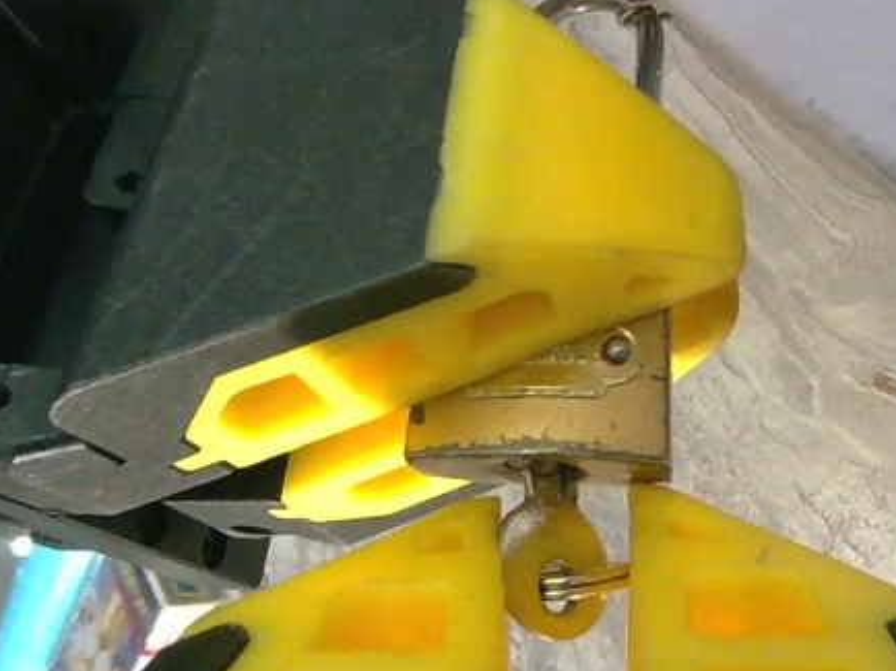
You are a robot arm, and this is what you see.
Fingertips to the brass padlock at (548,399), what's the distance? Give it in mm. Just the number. 17
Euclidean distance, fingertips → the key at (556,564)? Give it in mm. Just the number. 4
